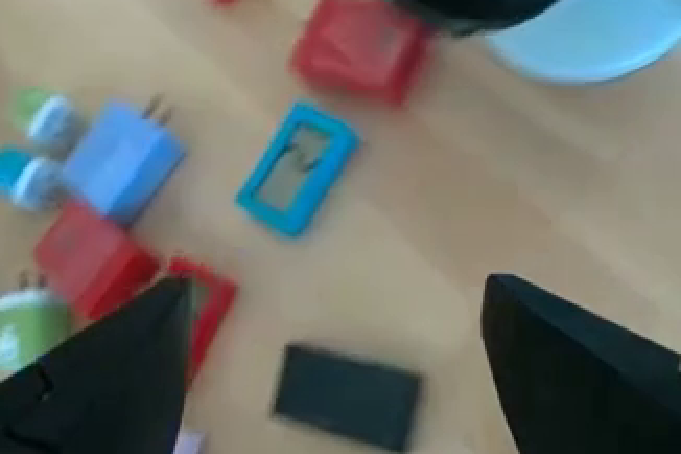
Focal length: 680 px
The blue block at column 128, row 153 narrower than 100 mm? (yes/no) -> yes
Which way in the image, up or down, should the robot move the red block at column 360, row 49 to put it at the blue block at column 128, row 153? -> down
hey, quick one: which side does the blue block at column 128, row 153 need to scoot toward to be centred horizontally in the picture? -> right
In this image, would the blue block at column 128, row 153 be right or left of the red block at column 360, row 49? -> left
